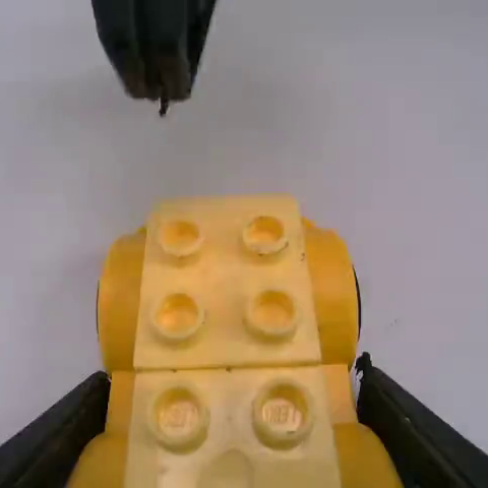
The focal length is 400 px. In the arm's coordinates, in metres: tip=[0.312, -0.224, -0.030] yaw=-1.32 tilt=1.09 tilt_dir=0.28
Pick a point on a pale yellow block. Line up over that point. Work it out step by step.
Pale yellow block: pixel (218, 253)
Where the gripper would land: (236, 391)
Offset right in the image ≈ 0.000 m
Offset up in the image ≈ 0.012 m
Image right, in the arm's axes = (cos(yaw), sin(yaw)) = (cos(-1.32), sin(-1.32)) = (0.248, -0.969)
Image up, in the arm's axes = (-sin(yaw), cos(yaw)) = (0.969, 0.248)
Move = offset right × image right + offset up × image up = 0.000 × (0.248, -0.969) + 0.012 × (0.969, 0.248) = (0.012, 0.003) m
New position = tip + move = (0.312, -0.224) + (0.012, 0.003) = (0.324, -0.221) m
Distance to move = √(0.012² + 0.003²) = 0.012 m
Lined up before moving (within 0.02 m)? 0.012 < 0.02, so yes
